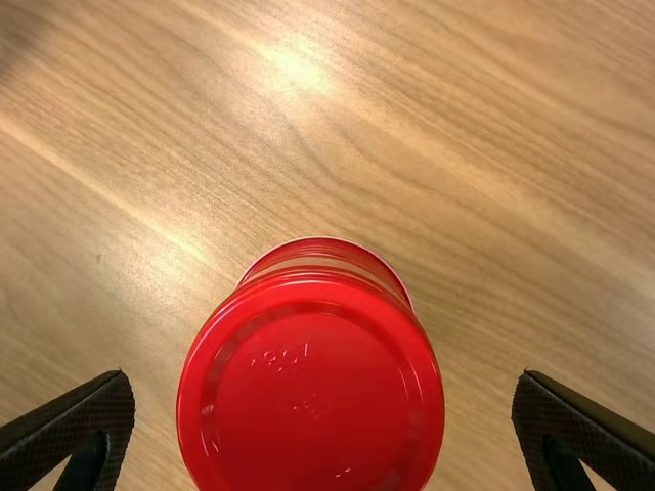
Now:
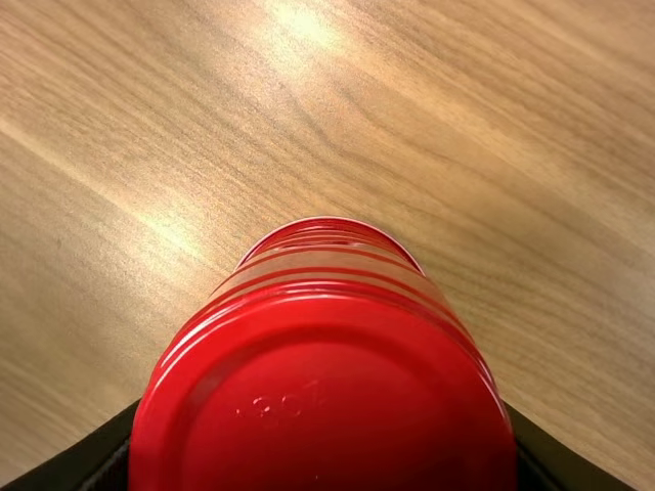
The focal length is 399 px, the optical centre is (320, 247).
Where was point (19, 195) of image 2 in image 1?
[66, 217]
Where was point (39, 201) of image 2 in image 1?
[83, 222]
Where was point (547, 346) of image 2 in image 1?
[516, 347]
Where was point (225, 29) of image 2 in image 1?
[243, 80]
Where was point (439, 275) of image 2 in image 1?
[423, 286]
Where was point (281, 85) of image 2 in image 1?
[290, 126]
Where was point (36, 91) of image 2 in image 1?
[84, 131]
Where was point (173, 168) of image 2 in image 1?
[197, 194]
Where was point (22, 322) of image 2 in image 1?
[64, 326]
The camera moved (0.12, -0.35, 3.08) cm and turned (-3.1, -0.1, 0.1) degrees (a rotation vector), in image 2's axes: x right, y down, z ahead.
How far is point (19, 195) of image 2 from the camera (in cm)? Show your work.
Match in image 1: (66, 217)
Lens distortion: small
With the camera's turn undone = (66, 217) rotated by (3.1, 0.1, -0.1) degrees = (66, 196)
Parallax in x = 66 - 19 = 47 px
Pixels from centre = 66 - 320 = -254 px
Depth = (focal length * move right - pixels from centre * move ahead) / parallax = (399 * 0.12 - (-254) * 3.08) / 47 = (47.88 - (-782.32)) / 47 = 830.2 / 47 = 17.7 cm
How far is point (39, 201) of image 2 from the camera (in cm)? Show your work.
Match in image 1: (83, 222)
Lens distortion: small
With the camera's turn undone = (83, 222) rotated by (3.1, 0.1, -0.1) degrees = (83, 201)
Parallax in x = 83 - 39 = 44 px
Pixels from centre = 83 - 320 = -237 px
Depth = (focal length * move right - pixels from centre * move ahead) / parallax = (399 * 0.12 - (-237) * 3.08) / 44 = (47.88 - (-729.96)) / 44 = 777.84 / 44 = 17.7 cm
